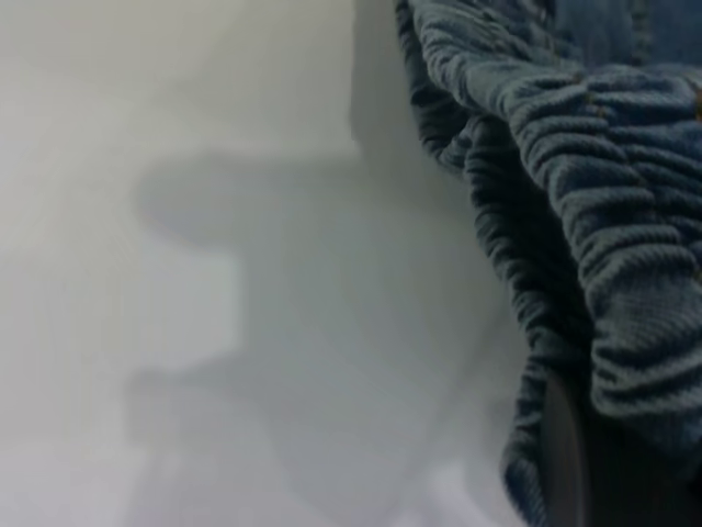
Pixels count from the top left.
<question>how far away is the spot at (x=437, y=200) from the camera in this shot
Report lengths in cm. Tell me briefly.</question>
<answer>Somewhere near 23.8 cm.</answer>
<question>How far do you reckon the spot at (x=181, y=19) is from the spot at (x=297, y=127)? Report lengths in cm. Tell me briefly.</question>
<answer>Close to 5.1 cm.</answer>
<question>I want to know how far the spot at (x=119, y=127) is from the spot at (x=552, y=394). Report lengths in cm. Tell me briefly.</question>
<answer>roughly 16.9 cm</answer>
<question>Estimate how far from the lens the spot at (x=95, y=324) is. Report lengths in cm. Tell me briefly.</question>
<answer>Roughly 22.3 cm.</answer>
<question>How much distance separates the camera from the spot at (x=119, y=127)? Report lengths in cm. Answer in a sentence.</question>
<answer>I'd estimate 22.2 cm.</answer>
